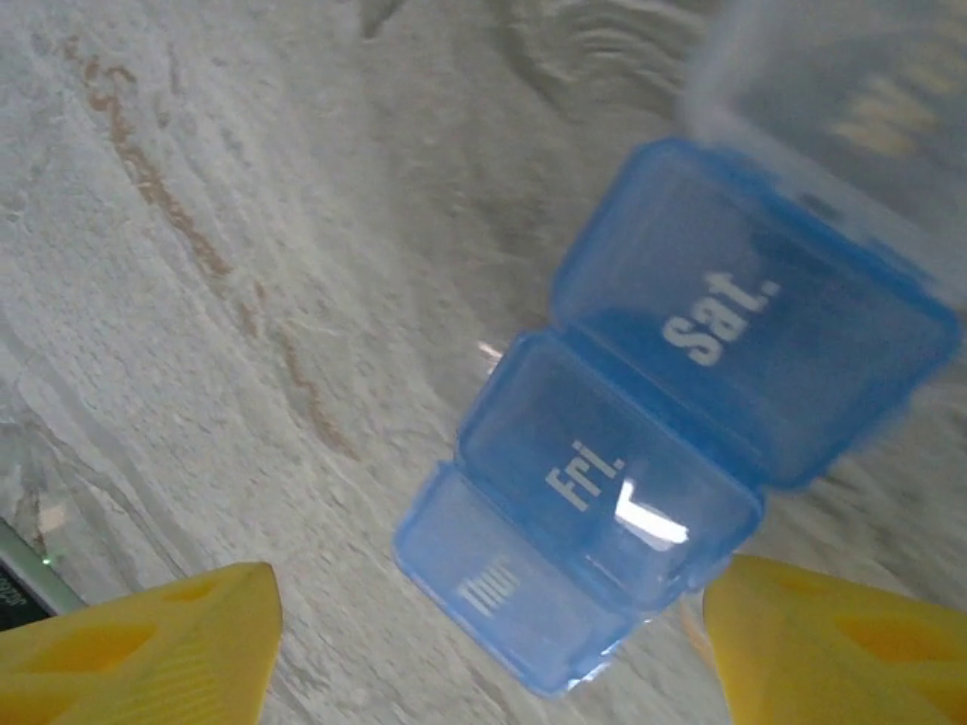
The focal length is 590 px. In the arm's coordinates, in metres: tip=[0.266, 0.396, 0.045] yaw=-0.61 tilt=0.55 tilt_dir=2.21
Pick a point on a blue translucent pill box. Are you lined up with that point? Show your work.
Blue translucent pill box: pixel (665, 438)
Going straight down, the gripper lands at: (509, 566)
Error right in the picture ≈ 0.023 m
Error up in the picture ≈ 0.026 m
Picture right, in the arm's axes = (cos(yaw), sin(yaw)) = (cos(-0.61), sin(-0.61)) = (0.820, -0.573)
Picture up, in the arm's axes = (-sin(yaw), cos(yaw)) = (0.573, 0.820)
Move = error right * picture right + error up * picture up = 0.023 * (0.820, -0.573) + 0.026 * (0.573, 0.820) = (0.034, 0.008) m
New position = tip + move = (0.266, 0.396) + (0.034, 0.008) = (0.300, 0.404) m
Length of the move = sqrt(0.034^2 + 0.008^2) = 0.035 m
Lined up (within 0.02 m)? 0.035 >= 0.02, so no
